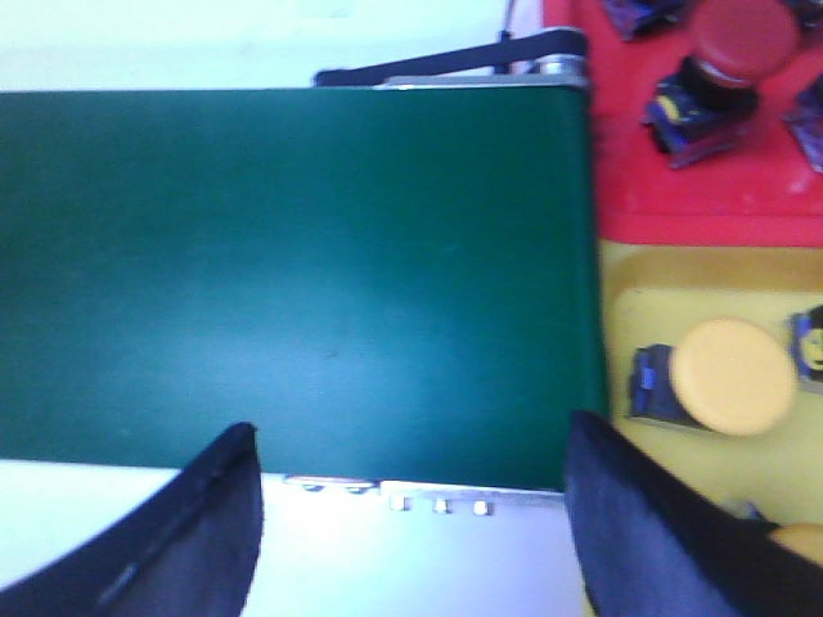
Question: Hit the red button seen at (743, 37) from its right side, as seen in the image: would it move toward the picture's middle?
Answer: yes

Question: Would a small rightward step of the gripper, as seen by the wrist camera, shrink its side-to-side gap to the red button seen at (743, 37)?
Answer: yes

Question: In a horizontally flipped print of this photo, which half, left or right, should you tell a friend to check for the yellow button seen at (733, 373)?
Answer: left

